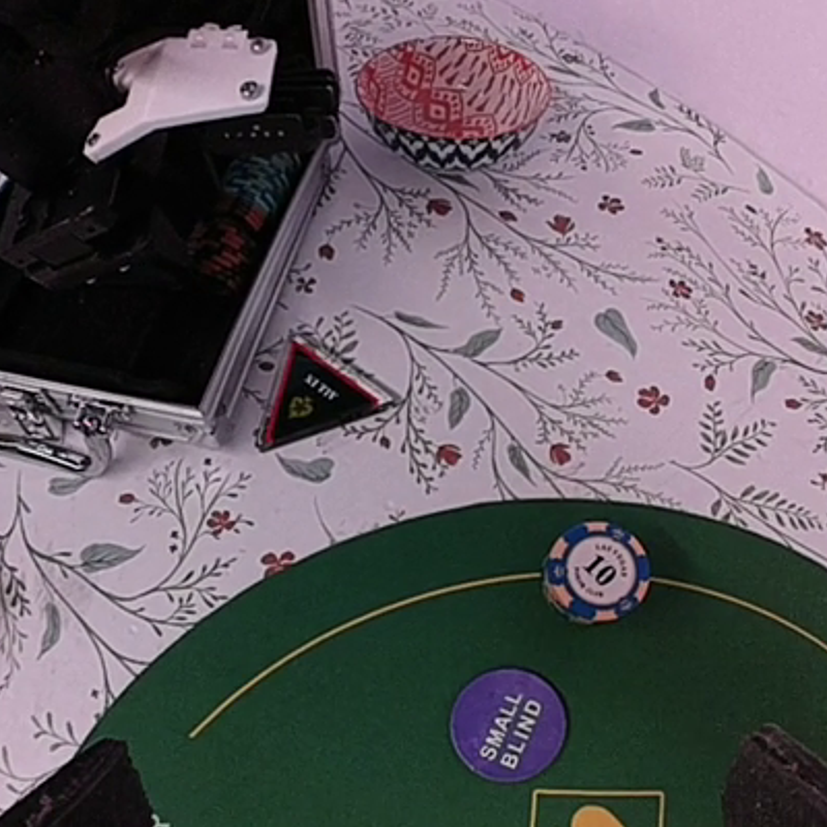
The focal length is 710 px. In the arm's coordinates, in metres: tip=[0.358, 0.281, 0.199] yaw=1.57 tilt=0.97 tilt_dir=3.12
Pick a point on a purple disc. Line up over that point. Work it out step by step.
Purple disc: pixel (509, 720)
Going straight down, the gripper lands at: (421, 792)
Error right in the picture ≈ 0.035 m
Error up in the picture ≈ 0.028 m
Picture right, in the arm's axes = (cos(yaw), sin(yaw)) = (cos(1.57), sin(1.57)) = (0.001, 1.000)
Picture up, in the arm's axes = (-sin(yaw), cos(yaw)) = (-1.000, 0.001)
Move = error right × picture right + error up × picture up = 0.035 × (0.001, 1.000) + 0.028 × (-1.000, 0.001) = (-0.028, 0.035) m
New position = tip + move = (0.358, 0.281) + (-0.028, 0.035) = (0.330, 0.316) m
Length of the move = √((-0.028)² + 0.035²) = 0.045 m
Lined up already (within 0.02 m)? 0.045 ≥ 0.02, so no
